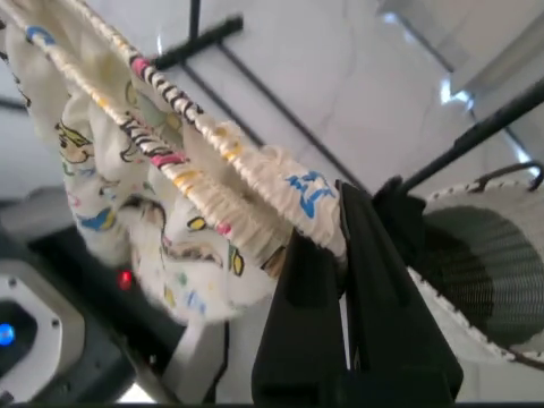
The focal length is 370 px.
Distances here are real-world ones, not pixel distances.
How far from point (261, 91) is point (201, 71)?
0.607 feet

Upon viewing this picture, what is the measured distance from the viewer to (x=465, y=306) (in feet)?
3.107

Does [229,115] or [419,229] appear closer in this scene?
[419,229]

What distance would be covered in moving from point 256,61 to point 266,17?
0.639 ft

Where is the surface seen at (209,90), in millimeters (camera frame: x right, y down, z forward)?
(-182, -335, 1093)

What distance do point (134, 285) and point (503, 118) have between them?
675 millimetres

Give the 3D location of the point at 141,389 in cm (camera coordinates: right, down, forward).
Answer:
(-13.3, 18.9, 38.2)

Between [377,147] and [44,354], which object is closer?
[44,354]

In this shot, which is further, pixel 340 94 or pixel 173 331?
pixel 340 94

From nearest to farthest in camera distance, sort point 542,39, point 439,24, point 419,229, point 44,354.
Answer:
1. point 44,354
2. point 419,229
3. point 542,39
4. point 439,24

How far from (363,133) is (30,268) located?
0.999 meters

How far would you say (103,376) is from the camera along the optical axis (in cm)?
39.8

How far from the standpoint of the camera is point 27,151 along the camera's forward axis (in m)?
0.900

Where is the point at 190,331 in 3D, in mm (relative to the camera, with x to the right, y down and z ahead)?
(-136, 217, 634)

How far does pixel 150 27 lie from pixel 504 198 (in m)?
1.061

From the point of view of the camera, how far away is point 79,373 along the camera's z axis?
1.309ft

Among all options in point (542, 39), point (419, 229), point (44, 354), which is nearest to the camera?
point (44, 354)

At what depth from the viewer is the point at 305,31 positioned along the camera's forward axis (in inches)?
49.78

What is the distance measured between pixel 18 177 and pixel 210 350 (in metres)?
0.615

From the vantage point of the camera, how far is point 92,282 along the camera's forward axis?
63.1 centimetres

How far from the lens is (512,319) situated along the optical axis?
0.825 meters

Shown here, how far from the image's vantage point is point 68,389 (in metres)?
0.395

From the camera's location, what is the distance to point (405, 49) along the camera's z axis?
135.4 centimetres
